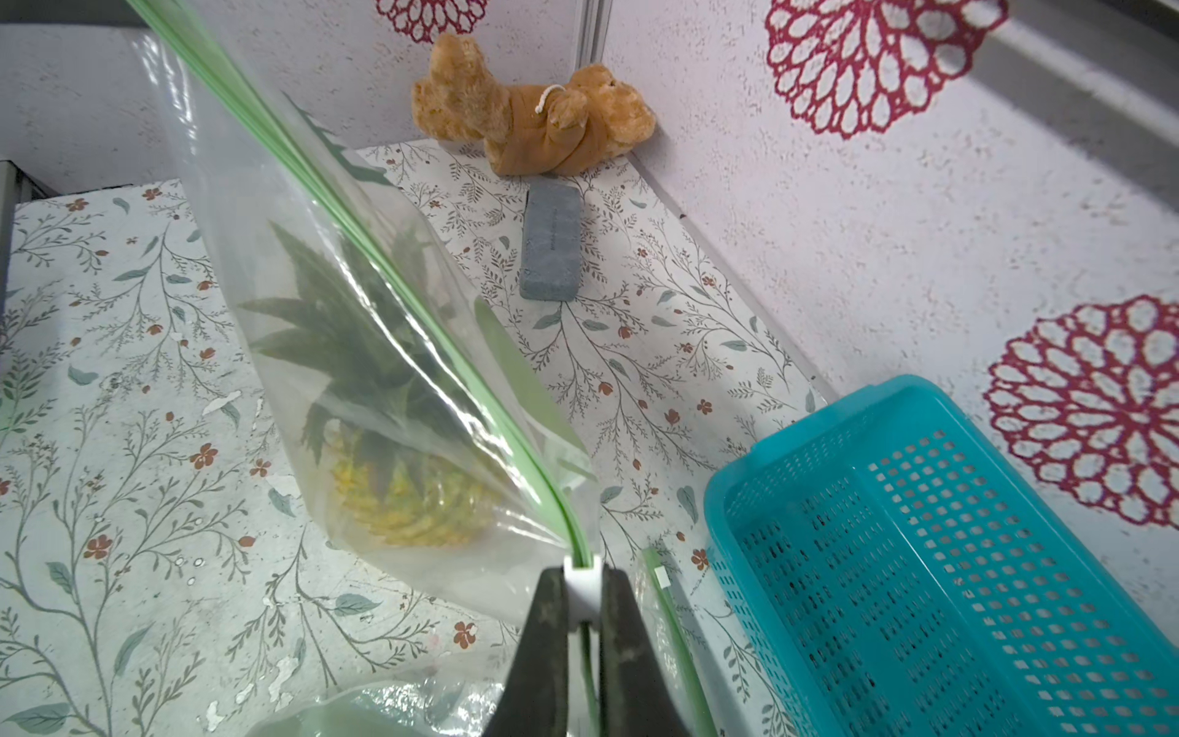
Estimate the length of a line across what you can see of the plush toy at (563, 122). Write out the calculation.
Physical size ≈ 30.4 cm
Edges: (413, 91), (645, 139)
Apparent size = √((645 − 413)² + (139 − 91)²) = 237 px
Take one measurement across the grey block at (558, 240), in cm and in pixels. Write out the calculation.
Physical size ≈ 6.7 cm
Edges: (523, 238), (579, 242)
Apparent size = √((579 − 523)² + (242 − 238)²) = 56 px
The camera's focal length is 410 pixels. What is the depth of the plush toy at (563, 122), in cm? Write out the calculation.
Distance = focal length × physical size / apparent size = 410 × 30.4 / 237 = 52.6 cm
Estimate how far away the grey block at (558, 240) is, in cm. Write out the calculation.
Distance = focal length × physical size / apparent size = 410 × 6.7 / 56 = 49.1 cm
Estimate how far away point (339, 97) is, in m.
0.573
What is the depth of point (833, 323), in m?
0.489
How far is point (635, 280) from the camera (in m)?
0.523
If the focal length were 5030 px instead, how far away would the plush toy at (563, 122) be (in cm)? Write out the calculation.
Distance = focal length × physical size / apparent size = 5030 × 30.4 / 237 = 645.2 cm
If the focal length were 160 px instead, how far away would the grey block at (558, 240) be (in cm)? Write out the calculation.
Distance = focal length × physical size / apparent size = 160 × 6.7 / 56 = 19.1 cm
